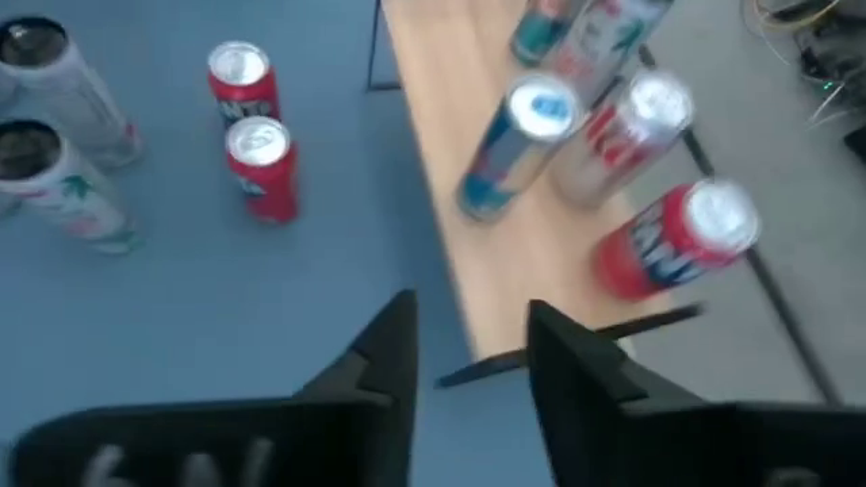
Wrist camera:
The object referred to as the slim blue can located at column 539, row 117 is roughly 13.0 centimeters long.
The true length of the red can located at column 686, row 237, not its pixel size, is 12.5 centimeters.
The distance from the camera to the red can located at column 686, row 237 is 29.3 centimeters.
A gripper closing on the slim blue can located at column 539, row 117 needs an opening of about 4.7 centimeters.
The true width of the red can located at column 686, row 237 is 6.2 centimeters.
